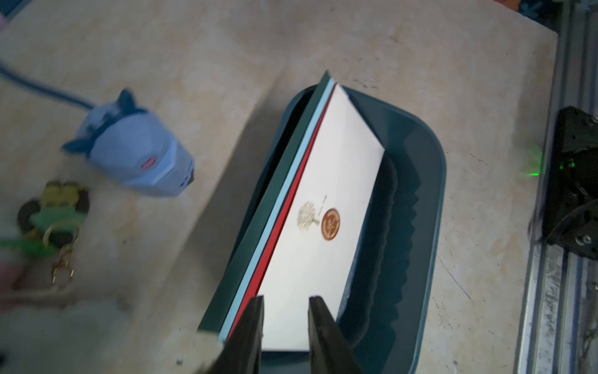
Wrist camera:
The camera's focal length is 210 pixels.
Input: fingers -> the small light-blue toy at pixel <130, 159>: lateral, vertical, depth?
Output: The fingertips need to go 11.7 centimeters to the left, 3.6 centimeters up and 8.4 centimeters forward.
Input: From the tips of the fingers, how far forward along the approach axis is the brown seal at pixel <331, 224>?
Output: 9.8 centimeters ahead.
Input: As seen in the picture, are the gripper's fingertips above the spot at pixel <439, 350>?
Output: Yes.
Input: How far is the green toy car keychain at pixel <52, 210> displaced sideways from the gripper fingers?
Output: My estimate is 22.5 centimeters to the left.
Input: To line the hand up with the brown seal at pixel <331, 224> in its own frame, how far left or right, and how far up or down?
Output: In the gripper frame, pointing the fingers straight at the brown seal at pixel <331, 224> calls for a shift of 3.9 centimeters to the right and 3.0 centimeters down.
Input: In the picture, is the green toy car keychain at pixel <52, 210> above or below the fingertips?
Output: In the picture, the green toy car keychain at pixel <52, 210> is above the fingertips.
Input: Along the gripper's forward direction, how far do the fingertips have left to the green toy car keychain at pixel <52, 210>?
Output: 10.5 centimeters ahead.
